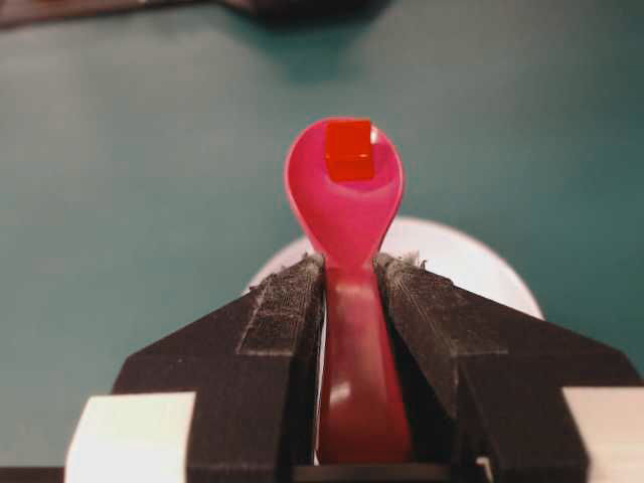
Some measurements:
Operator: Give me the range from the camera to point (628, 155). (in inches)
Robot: Estimated at 18.1 in.
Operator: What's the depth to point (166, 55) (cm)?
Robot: Its depth is about 58.7 cm.
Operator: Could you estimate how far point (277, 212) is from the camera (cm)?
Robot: Roughly 45.7 cm from the viewpoint.
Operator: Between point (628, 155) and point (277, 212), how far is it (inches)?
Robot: I get 9.8 in.
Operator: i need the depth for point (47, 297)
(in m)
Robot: The camera is 0.430 m from point (47, 297).
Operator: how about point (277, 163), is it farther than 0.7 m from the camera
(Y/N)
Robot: N
